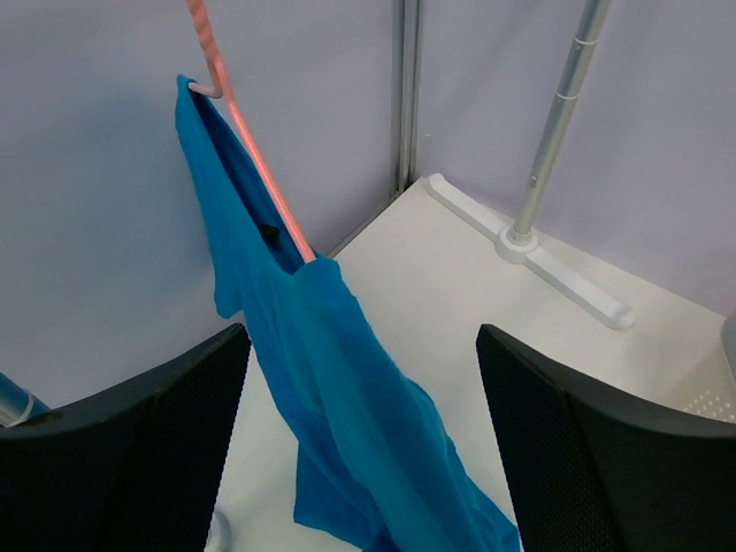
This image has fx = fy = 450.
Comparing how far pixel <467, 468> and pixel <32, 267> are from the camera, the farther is pixel <467, 468>.
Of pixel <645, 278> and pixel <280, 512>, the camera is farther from pixel <645, 278>.
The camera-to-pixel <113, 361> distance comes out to 19.2 inches.
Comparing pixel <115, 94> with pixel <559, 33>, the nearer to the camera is pixel <115, 94>.
